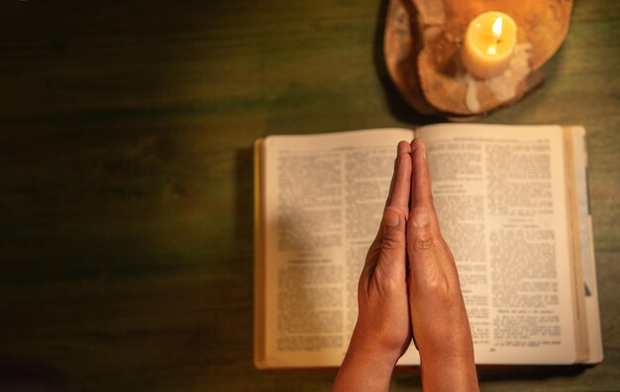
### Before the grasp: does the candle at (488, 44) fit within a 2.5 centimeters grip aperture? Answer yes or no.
no

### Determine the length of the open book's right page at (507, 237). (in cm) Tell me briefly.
Maybe 20.9 centimeters.

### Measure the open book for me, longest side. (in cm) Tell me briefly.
29.1 centimeters or so.

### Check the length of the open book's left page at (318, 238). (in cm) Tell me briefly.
Roughly 21.2 centimeters.

